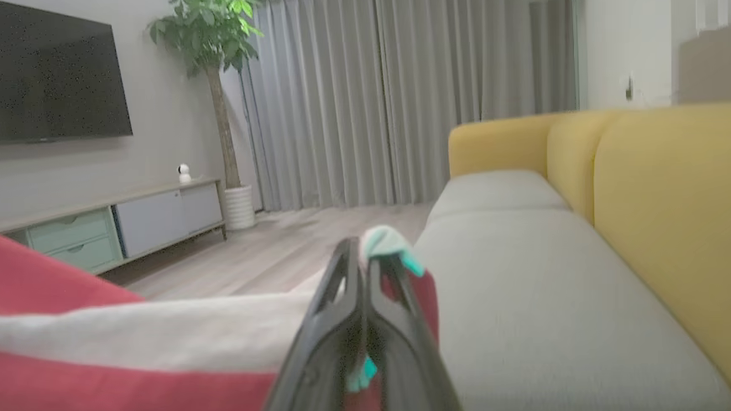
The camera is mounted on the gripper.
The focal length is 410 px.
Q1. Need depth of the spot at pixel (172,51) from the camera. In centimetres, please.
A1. 328.0cm

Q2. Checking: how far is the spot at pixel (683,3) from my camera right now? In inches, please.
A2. 57.0in

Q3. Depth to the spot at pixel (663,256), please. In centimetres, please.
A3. 81.5cm

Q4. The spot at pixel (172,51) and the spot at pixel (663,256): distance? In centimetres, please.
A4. 351.8cm

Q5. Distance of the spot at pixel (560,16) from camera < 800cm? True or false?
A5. True

